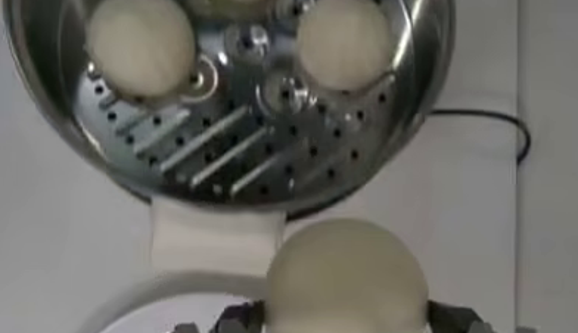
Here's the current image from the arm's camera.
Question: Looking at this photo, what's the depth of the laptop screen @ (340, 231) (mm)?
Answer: not in the image

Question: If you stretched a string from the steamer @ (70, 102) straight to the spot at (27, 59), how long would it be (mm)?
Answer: 52

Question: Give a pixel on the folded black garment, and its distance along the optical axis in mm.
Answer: not found

